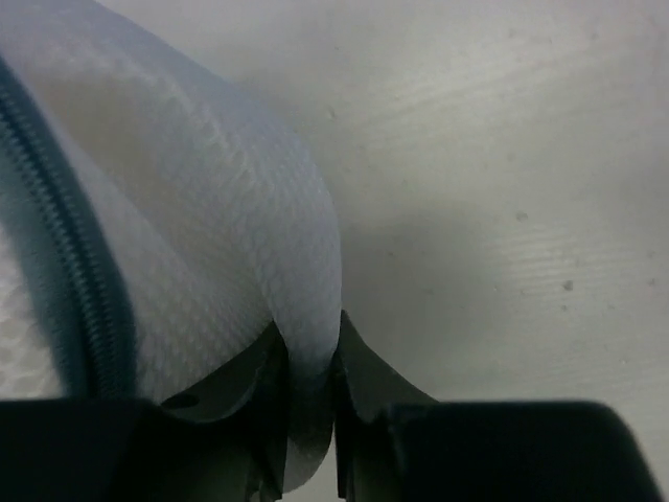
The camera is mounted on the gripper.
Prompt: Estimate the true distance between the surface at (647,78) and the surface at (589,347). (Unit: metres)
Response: 0.112 meters

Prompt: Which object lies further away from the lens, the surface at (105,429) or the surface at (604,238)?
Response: the surface at (604,238)

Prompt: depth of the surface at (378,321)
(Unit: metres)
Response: 0.191 meters

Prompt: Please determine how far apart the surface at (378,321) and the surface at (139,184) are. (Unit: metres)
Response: 0.118 meters

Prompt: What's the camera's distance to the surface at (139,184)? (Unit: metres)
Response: 0.159 meters

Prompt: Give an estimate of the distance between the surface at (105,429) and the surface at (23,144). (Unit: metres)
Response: 0.183 meters

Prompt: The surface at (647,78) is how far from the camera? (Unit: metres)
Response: 0.159 meters

